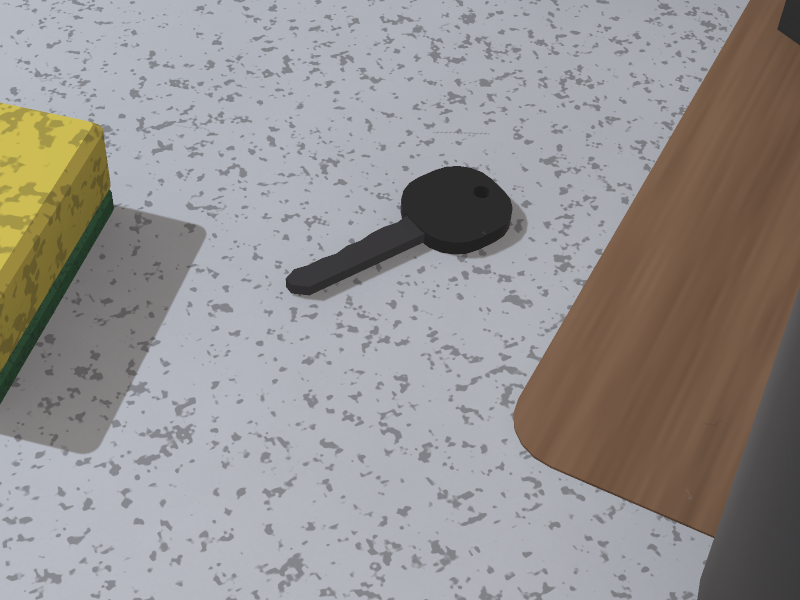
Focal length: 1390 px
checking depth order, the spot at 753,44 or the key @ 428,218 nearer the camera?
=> the key @ 428,218
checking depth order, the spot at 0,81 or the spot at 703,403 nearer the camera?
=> the spot at 703,403
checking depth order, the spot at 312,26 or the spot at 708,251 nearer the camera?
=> the spot at 708,251
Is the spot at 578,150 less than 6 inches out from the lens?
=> no
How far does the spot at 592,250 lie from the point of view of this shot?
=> about 12.3 inches
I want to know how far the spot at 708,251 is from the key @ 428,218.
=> about 2.5 inches
